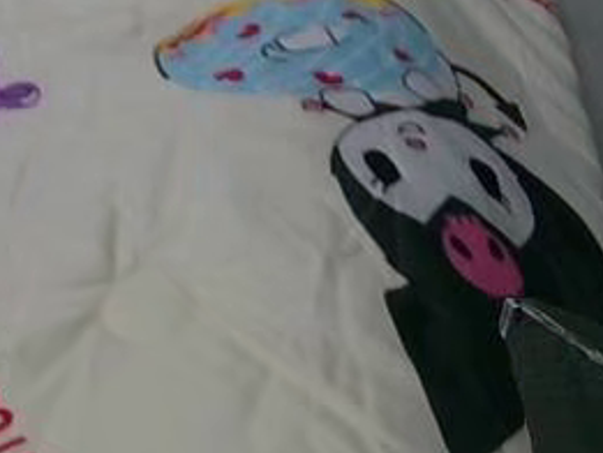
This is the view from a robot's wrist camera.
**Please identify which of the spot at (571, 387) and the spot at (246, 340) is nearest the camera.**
the spot at (571, 387)

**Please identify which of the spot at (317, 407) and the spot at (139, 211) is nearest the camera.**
the spot at (317, 407)

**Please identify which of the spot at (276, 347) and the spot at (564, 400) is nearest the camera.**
the spot at (564, 400)

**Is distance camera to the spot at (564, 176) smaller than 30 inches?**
yep

